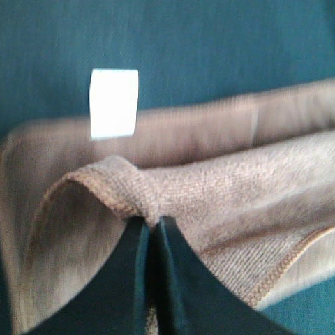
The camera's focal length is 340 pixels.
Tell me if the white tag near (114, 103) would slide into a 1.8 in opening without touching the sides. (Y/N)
Y
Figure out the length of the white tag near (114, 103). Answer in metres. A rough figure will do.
approx. 0.04 m
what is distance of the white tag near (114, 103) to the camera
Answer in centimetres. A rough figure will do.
approx. 21 cm
